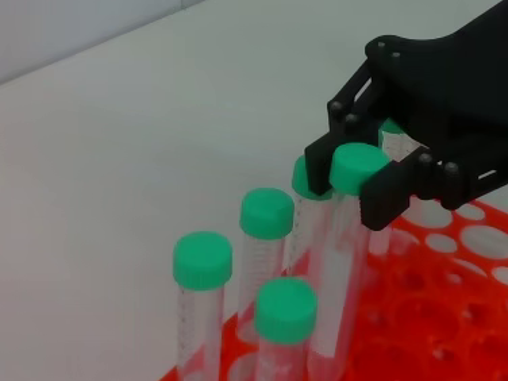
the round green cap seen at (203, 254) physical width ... 20 millimeters
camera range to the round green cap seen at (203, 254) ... 291 millimeters
